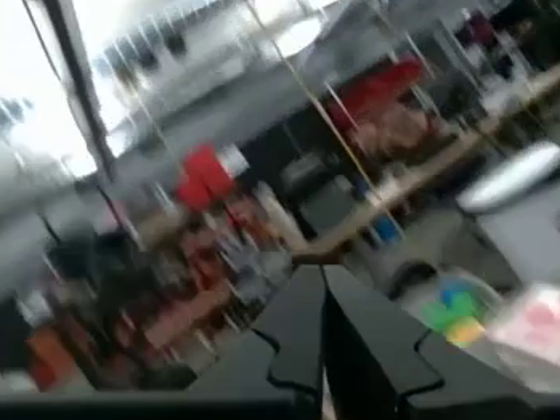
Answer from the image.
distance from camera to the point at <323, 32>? Maybe 185.8 inches.
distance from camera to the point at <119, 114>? Maybe 169.0 inches.
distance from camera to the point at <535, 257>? Maybe 84.4 inches.
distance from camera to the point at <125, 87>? Maybe 166.2 inches.
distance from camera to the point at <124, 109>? Maybe 168.9 inches.
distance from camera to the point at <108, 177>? Maybe 176.8 inches.
